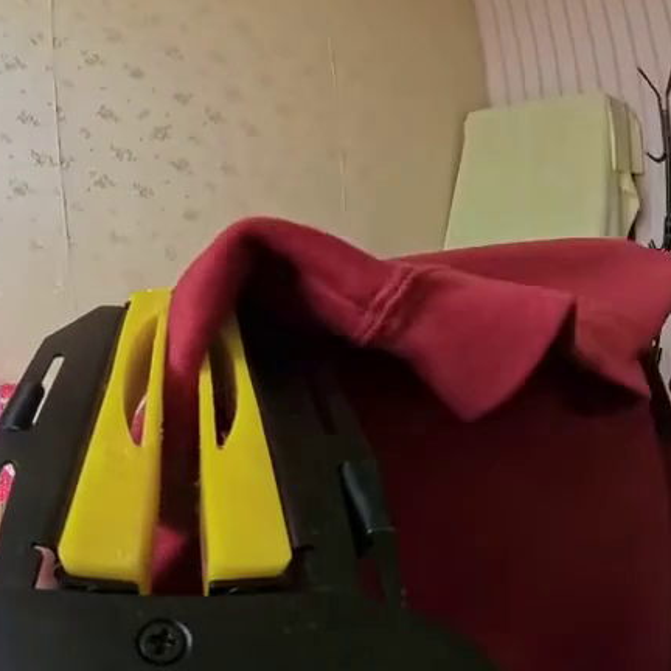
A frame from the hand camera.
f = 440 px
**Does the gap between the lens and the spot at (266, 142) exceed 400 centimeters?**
no

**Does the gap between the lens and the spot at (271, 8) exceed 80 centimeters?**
yes

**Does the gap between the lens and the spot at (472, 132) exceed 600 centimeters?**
no

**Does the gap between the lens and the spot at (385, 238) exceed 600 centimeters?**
no

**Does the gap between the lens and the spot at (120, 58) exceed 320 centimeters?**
no

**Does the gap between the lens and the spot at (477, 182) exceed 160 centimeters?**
yes

